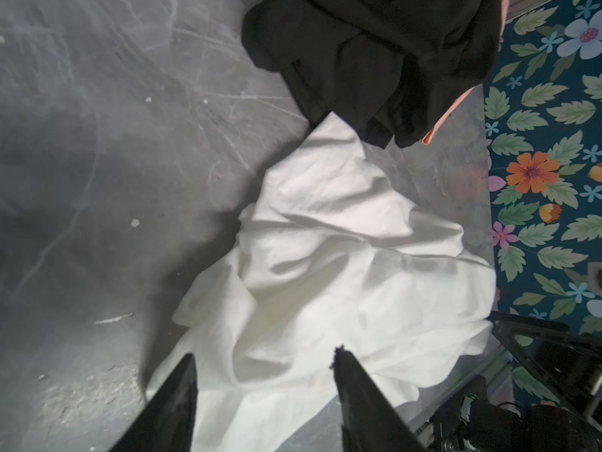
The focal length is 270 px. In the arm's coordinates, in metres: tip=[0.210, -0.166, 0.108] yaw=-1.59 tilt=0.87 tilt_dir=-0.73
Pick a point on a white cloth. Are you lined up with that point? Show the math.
White cloth: at (346, 268)
Where the gripper would land if lowered vertically: (191, 329)
Offset right in the picture ≈ 0.088 m
Offset up in the picture ≈ 0.030 m
Picture right, in the arm's axes = (cos(yaw), sin(yaw)) = (cos(-1.59), sin(-1.59)) = (-0.019, -1.000)
Picture up, in the arm's axes = (-sin(yaw), cos(yaw)) = (1.000, -0.019)
Move = offset right × picture right + offset up × picture up = 0.088 × (-0.019, -1.000) + 0.030 × (1.000, -0.019) = (0.028, -0.089) m
Target = tip + move = (0.210, -0.166) + (0.028, -0.089) = (0.238, -0.255) m
Distance to move = √(0.028² + (-0.089)²) = 0.093 m
Lined up (within 0.02 m)? 0.093 ≥ 0.02, so no
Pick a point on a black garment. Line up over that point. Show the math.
Black garment: at (378, 48)
Where the gripper would land if lowered vertically: (191, 329)
Offset right in the picture ≈ 0.144 m
Offset up in the picture ≈ 0.207 m
Picture right, in the arm's axes = (cos(yaw), sin(yaw)) = (cos(-1.59), sin(-1.59)) = (-0.019, -1.000)
Picture up, in the arm's axes = (-sin(yaw), cos(yaw)) = (1.000, -0.019)
Move = offset right × picture right + offset up × picture up = 0.144 × (-0.019, -1.000) + 0.207 × (1.000, -0.019) = (0.204, -0.148) m
Target = tip + move = (0.210, -0.166) + (0.204, -0.148) = (0.414, -0.314) m
Distance to move = √(0.204² + (-0.148)²) = 0.252 m
Already lined up (within 0.02 m)? 0.252 ≥ 0.02, so no
